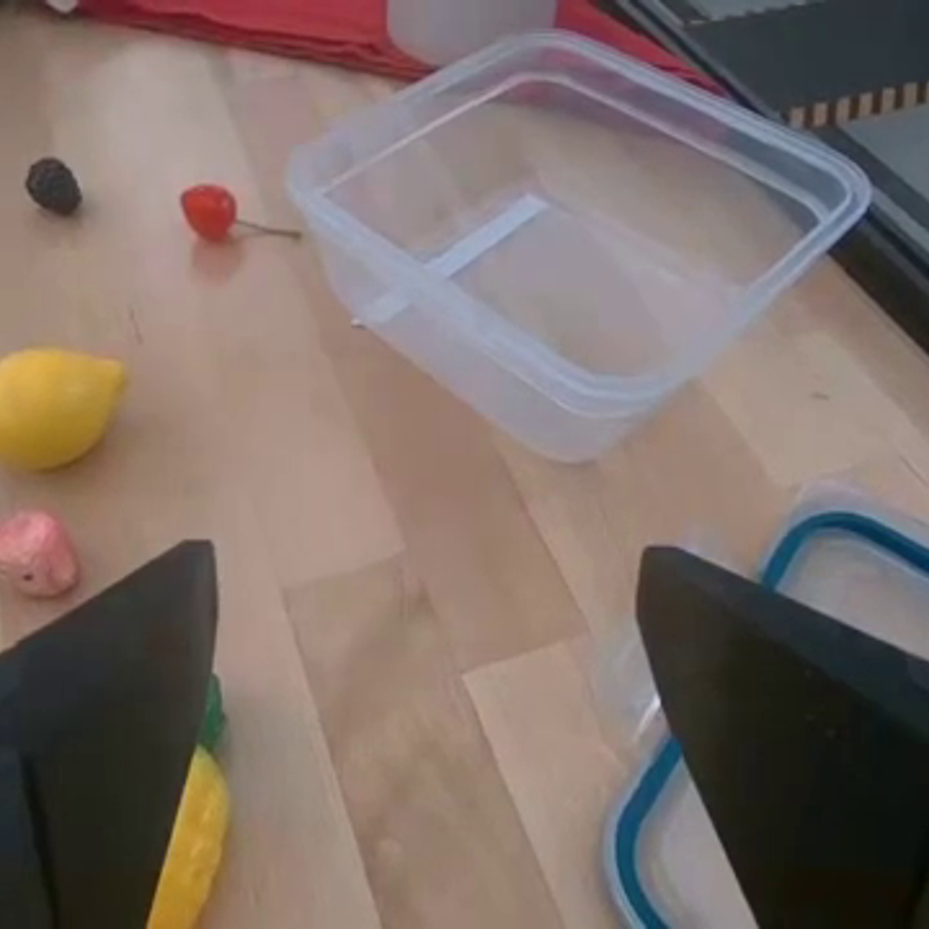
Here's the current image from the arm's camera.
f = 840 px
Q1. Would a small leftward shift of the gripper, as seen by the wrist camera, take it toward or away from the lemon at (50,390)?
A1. toward

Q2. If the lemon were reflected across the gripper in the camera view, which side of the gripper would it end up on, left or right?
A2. right

